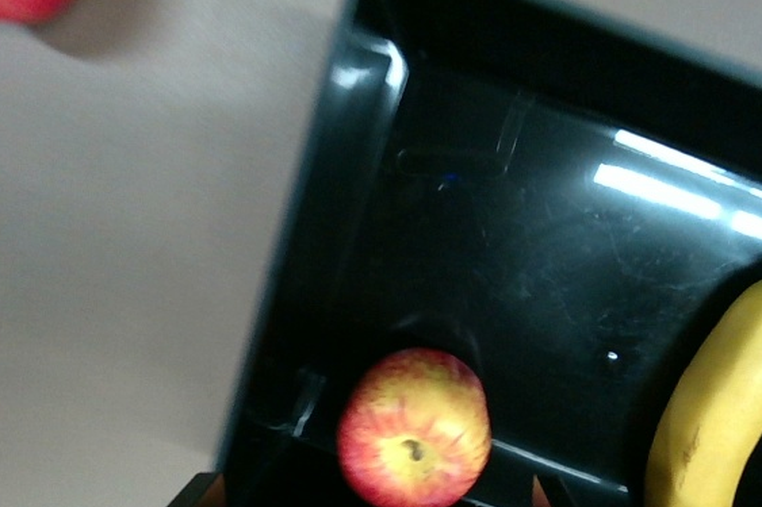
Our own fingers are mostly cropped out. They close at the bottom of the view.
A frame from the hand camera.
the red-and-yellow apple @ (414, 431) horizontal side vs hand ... Right.
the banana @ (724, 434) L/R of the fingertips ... Right.
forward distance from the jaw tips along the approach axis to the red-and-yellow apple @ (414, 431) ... 0.06 m.
